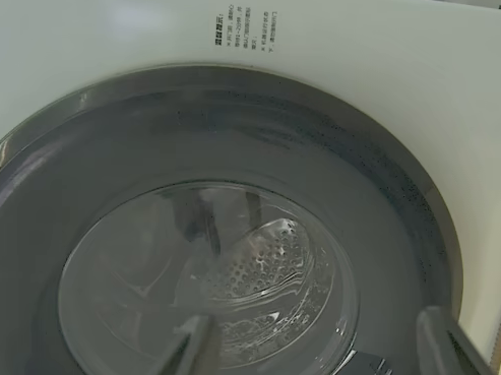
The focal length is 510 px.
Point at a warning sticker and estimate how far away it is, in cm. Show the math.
Pixel: (243, 25)
Edges: (215, 25), (276, 30)
Apparent size = √((276 − 215)² + (30 − 25)²) = 61 px
Actual size ≈ 4.6 cm
Distance from the camera = focal length × actual size / apparent size = 510 × 4.6 / 61 = 38.5 cm
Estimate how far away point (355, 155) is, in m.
0.40
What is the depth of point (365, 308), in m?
0.52
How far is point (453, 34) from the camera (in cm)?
40.6
